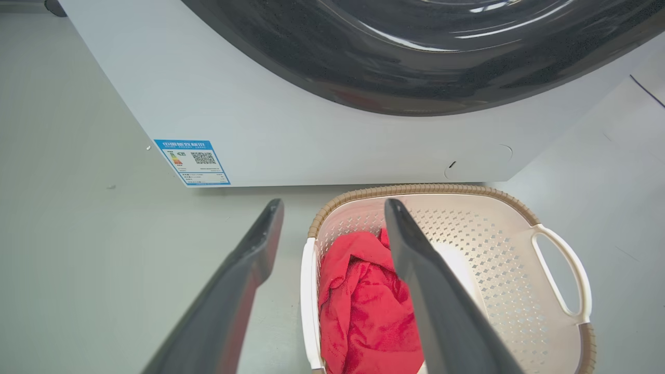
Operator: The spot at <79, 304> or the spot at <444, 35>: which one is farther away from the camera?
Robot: The spot at <79, 304>.
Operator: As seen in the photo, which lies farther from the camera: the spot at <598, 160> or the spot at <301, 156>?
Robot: The spot at <598, 160>.
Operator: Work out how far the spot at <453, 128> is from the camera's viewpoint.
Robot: 32.8 cm.
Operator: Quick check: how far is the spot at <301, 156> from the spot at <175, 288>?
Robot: 26.3 cm.
